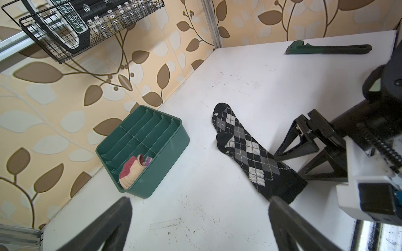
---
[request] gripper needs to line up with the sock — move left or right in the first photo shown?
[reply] right
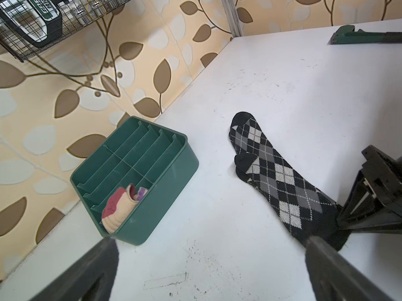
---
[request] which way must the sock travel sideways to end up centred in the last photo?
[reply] left
